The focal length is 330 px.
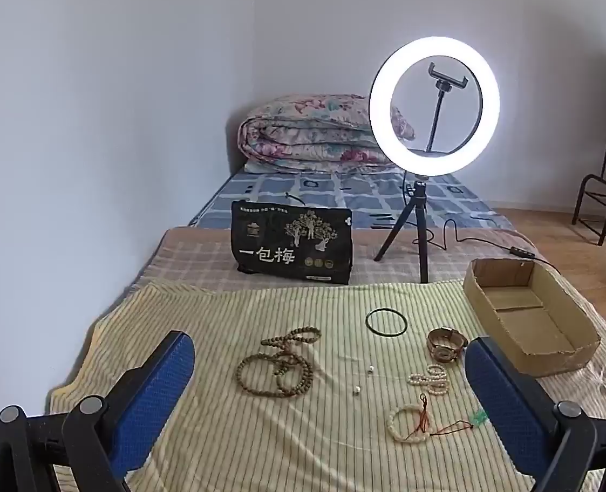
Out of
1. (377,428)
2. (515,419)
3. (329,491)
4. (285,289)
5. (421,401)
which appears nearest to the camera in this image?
(515,419)

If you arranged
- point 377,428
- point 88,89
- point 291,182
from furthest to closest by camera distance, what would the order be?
point 291,182, point 88,89, point 377,428

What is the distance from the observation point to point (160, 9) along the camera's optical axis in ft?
1.921

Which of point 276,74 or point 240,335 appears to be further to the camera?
point 276,74

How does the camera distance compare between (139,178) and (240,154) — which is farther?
(240,154)

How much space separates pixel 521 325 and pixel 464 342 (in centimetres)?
14.0

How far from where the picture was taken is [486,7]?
132.3 cm

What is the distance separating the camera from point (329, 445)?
0.333 metres

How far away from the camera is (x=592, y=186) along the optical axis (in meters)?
1.568

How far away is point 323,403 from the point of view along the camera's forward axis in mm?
387

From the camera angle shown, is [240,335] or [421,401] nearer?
[421,401]

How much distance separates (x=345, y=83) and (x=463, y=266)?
1.344 meters

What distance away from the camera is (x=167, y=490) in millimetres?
266

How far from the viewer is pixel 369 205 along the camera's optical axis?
1.060 metres

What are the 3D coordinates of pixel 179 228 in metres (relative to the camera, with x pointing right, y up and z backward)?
(-0.318, 0.044, -0.813)

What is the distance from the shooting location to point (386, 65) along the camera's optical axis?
0.451 m

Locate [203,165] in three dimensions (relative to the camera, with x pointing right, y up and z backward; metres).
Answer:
(-0.334, 0.264, -1.050)

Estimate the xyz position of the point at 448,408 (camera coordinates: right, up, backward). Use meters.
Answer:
(0.184, -0.211, -0.363)

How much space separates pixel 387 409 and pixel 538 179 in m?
2.140

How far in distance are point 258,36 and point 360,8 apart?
1.882 feet

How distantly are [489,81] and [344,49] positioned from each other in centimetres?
132.1

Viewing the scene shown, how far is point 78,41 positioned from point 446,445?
77.0cm

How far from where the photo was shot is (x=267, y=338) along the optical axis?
49.5 centimetres
